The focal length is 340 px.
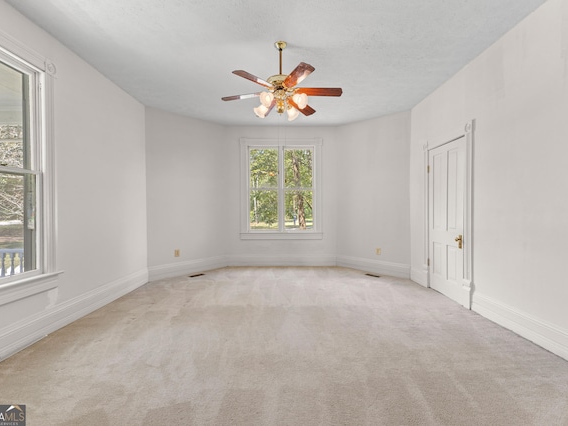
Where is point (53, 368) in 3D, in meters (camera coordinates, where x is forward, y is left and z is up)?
(2.43, 1.66, -1.12)

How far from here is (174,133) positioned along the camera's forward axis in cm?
582

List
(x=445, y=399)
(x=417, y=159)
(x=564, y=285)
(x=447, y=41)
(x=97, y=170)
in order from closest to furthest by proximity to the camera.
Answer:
(x=445, y=399), (x=564, y=285), (x=447, y=41), (x=97, y=170), (x=417, y=159)

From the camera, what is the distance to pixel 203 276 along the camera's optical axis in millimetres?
5707

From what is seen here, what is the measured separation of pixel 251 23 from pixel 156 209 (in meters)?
3.58

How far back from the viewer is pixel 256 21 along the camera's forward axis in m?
2.94

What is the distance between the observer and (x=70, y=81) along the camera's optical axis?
3.47 meters

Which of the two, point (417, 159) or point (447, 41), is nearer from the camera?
point (447, 41)

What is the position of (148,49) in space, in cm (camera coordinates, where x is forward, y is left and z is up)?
(344, 138, 167)

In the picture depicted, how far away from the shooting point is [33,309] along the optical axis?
2.94 m

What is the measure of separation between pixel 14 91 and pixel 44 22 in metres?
0.67

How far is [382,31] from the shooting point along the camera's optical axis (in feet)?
10.2

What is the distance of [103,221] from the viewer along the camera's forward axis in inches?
162

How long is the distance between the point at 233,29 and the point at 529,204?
305 centimetres

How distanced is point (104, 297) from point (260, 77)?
10.8 ft

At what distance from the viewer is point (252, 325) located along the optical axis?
334cm

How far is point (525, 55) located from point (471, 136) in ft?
3.22

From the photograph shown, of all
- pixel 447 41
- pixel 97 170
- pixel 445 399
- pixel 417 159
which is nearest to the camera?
pixel 445 399

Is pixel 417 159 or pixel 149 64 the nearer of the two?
pixel 149 64

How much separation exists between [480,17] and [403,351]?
289 centimetres

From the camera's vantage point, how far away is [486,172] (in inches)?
140

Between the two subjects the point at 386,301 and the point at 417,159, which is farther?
the point at 417,159

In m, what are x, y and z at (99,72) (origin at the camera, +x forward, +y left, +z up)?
(4.02, 2.20, 1.68)
